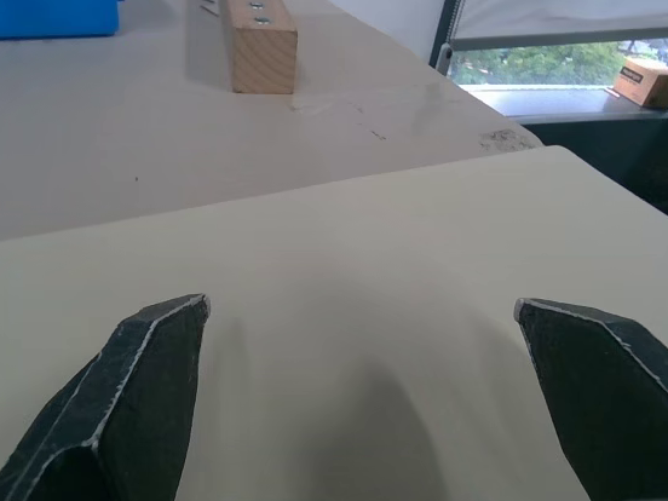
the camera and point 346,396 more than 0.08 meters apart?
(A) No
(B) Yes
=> (B) Yes
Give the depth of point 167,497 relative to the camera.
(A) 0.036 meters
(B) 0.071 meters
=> (B) 0.071 meters
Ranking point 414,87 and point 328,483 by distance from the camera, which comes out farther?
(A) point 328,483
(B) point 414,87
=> (B) point 414,87
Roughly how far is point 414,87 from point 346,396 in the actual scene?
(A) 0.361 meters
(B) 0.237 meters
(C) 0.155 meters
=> (B) 0.237 meters
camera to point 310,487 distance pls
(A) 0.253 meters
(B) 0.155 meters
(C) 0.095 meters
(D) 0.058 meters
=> (C) 0.095 meters
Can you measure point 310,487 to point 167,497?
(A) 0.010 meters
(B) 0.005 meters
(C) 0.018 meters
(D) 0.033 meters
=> (D) 0.033 meters
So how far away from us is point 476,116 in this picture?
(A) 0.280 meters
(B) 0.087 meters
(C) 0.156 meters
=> (A) 0.280 meters
